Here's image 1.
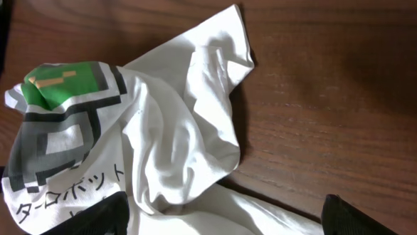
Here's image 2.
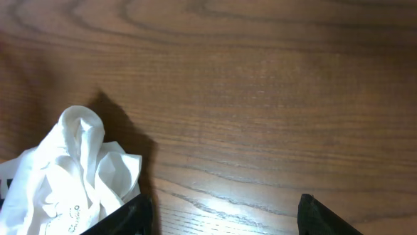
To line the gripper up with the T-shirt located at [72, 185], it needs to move 172 millimetres to the left.
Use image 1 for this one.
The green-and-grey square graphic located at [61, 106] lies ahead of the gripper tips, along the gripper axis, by 89 millimetres.
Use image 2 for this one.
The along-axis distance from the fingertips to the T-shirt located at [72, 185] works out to 132 millimetres.
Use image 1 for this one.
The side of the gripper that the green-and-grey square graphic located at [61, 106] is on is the left.
